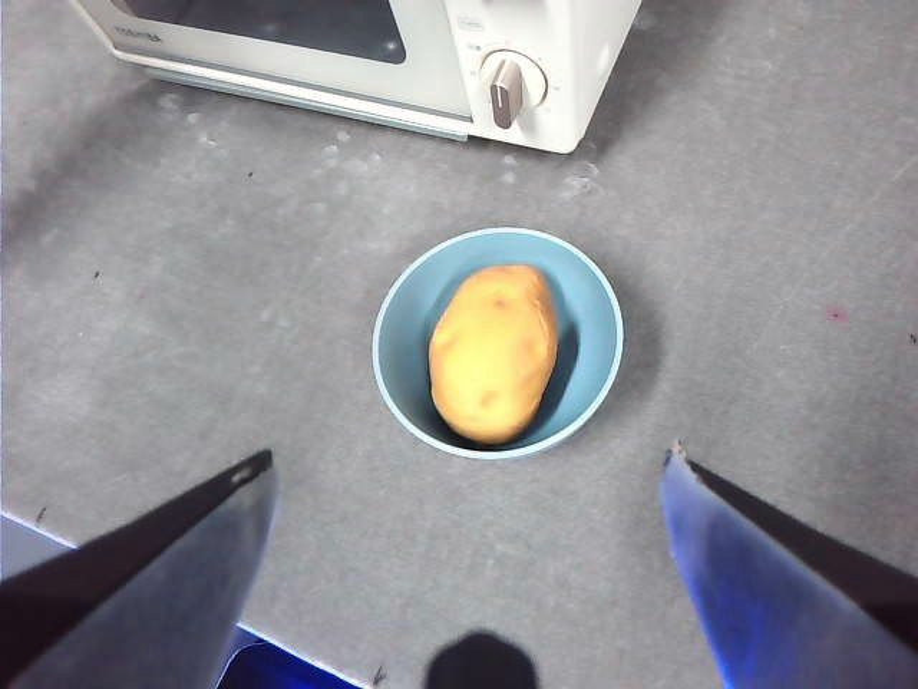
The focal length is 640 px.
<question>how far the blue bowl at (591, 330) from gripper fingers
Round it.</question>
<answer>21cm from the fingertips.</answer>
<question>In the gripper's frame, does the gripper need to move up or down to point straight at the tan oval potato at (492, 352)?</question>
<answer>It's down in the gripper's frame.</answer>
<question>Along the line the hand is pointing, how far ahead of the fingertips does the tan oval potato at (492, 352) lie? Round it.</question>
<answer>17cm forward.</answer>
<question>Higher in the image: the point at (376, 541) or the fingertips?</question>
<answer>In the image, the fingertips appear higher than the point at (376, 541).</answer>
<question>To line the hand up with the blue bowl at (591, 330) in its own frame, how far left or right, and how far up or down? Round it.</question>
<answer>It's 6cm right and 4cm down in the gripper's frame.</answer>
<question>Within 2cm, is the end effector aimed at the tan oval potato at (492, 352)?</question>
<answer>No.</answer>
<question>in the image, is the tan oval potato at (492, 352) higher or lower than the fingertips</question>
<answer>In the image, the tan oval potato at (492, 352) appears higher than the fingertips.</answer>
